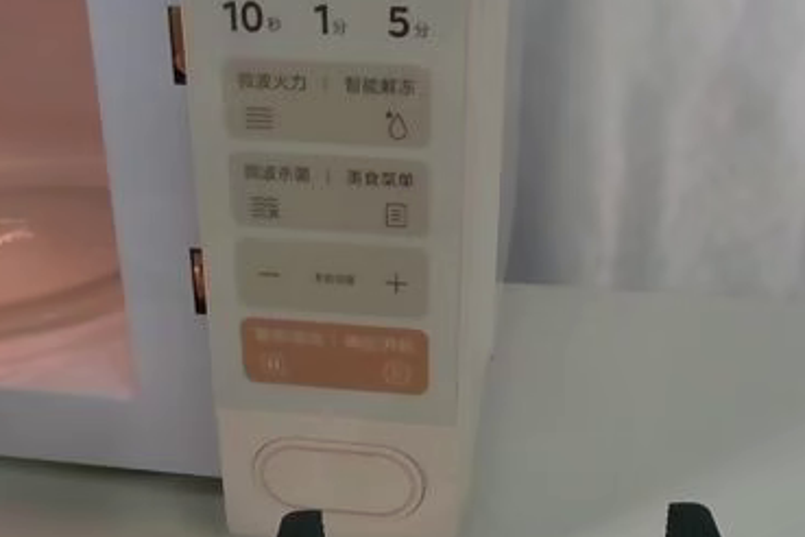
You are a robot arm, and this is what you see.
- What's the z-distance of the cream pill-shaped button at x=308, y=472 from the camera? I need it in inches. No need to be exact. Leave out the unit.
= 11
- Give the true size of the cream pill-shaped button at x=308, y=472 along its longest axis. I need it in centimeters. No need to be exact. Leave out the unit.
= 6
